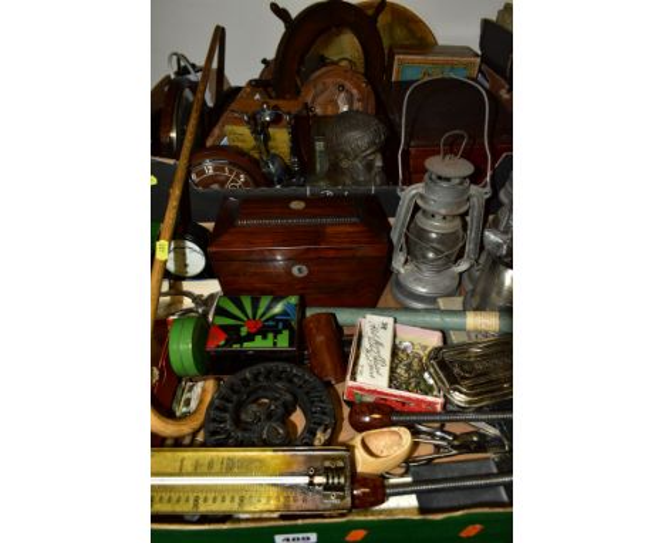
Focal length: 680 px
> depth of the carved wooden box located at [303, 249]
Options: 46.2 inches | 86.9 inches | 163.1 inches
46.2 inches
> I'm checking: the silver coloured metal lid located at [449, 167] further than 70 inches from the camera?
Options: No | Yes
No
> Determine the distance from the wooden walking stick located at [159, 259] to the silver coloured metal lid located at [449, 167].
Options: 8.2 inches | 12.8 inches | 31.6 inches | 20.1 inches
20.1 inches
